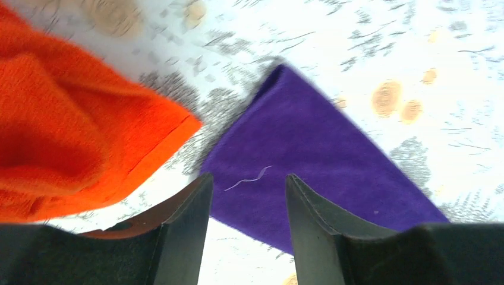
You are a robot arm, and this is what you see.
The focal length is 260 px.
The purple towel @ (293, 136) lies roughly 3 in from the fingertips.
